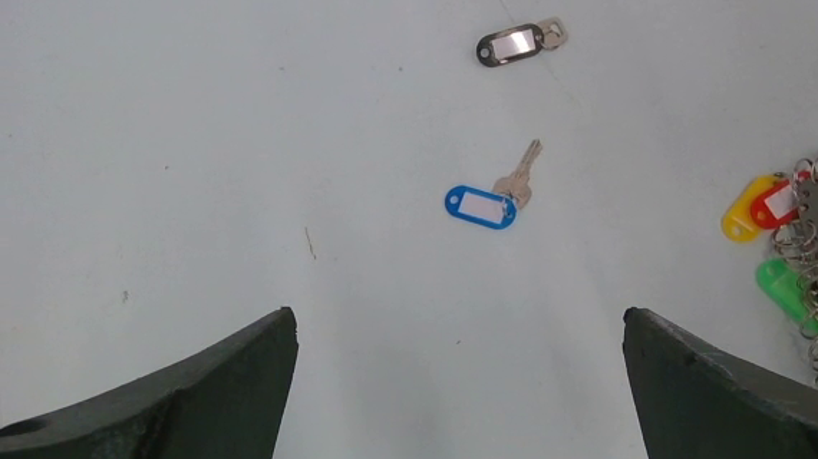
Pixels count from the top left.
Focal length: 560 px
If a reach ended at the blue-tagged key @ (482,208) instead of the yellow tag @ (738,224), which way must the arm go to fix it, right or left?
right
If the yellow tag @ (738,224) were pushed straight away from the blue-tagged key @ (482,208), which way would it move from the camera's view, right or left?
right
